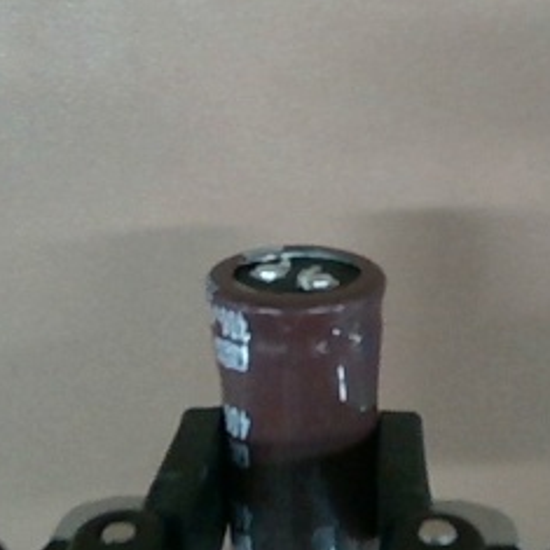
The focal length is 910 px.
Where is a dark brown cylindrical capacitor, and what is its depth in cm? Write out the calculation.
Pixel: (293, 307)
Edge pixels: (230, 445), (373, 445)
Size in the image = 373 − 230 = 143 px
Actual size ≈ 2.3 cm
Depth = focal length × actual size ÷ size in the image = 910 × 2.3 ÷ 143 = 14.6 cm
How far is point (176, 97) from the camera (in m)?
0.216
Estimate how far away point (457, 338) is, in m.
0.223
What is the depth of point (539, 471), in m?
0.228
